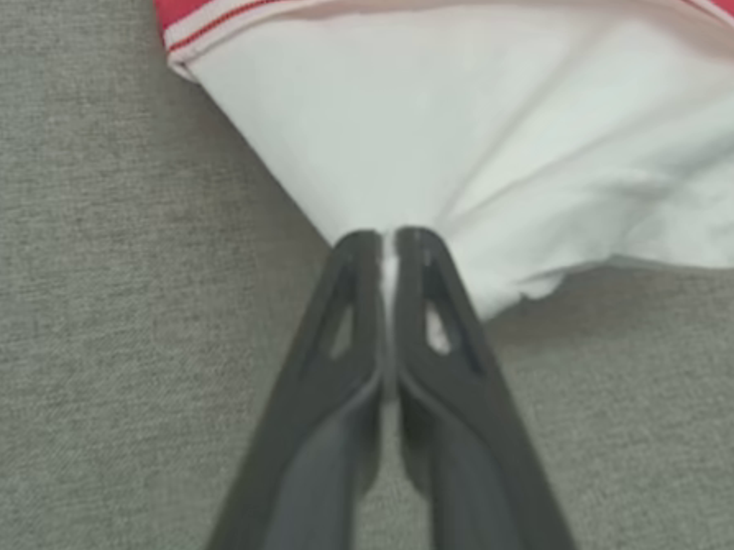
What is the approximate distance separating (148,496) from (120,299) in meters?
0.041

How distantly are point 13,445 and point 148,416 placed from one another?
0.025 metres

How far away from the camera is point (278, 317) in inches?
6.93

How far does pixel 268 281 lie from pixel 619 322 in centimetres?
8.4

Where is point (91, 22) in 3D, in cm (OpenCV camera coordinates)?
(-7.1, -6.5, 19.9)

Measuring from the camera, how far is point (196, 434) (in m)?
0.163

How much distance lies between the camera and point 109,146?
184 millimetres

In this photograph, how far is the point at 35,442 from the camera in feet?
0.510

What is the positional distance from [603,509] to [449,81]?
9.9cm

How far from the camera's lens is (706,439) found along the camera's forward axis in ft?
0.609

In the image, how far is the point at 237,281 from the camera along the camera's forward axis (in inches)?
6.97

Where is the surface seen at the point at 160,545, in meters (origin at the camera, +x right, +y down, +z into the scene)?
(-0.039, 0.051, 0.154)

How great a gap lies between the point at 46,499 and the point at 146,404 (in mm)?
25

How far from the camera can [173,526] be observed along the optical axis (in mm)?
156

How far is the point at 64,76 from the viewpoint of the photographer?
0.624ft

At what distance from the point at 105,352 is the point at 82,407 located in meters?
0.012

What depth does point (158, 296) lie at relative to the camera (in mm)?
172

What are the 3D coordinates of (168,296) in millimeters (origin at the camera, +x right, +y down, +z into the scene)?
(-43, 4, 173)
